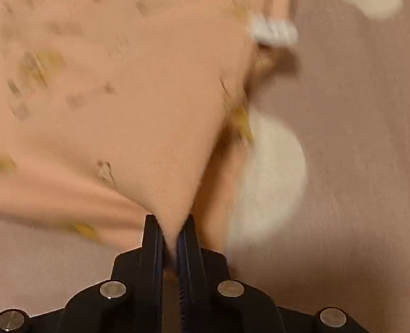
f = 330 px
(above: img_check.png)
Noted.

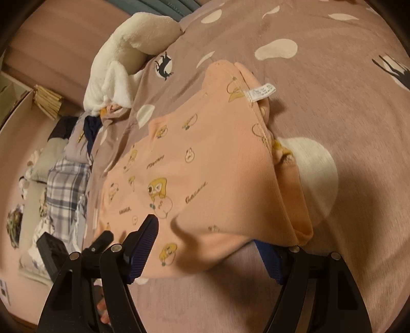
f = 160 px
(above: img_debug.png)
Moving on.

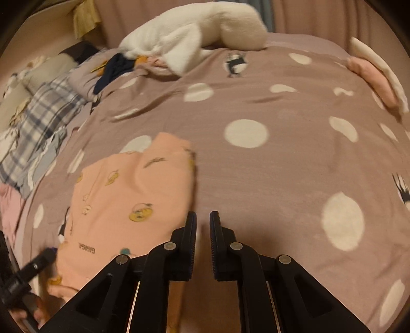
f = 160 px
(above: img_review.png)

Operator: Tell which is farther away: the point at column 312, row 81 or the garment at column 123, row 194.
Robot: the point at column 312, row 81
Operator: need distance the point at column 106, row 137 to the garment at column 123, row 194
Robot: 24.9 centimeters
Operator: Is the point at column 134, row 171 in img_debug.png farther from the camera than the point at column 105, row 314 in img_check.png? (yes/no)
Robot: yes
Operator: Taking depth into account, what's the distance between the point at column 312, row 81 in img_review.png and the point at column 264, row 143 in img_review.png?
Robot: 29.3 centimeters
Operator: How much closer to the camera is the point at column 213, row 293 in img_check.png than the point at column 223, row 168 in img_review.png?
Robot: 10.9 centimeters
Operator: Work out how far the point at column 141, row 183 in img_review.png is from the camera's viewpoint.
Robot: 14.7 centimeters
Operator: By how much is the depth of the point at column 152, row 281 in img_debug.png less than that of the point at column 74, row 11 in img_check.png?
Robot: 7.5 centimeters
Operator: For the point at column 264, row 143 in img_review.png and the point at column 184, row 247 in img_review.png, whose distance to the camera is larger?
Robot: the point at column 264, row 143 in img_review.png
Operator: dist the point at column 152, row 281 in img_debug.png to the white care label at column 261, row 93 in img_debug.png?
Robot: 21.3 centimeters
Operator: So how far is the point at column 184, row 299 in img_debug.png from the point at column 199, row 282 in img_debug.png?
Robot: 2.6 centimeters
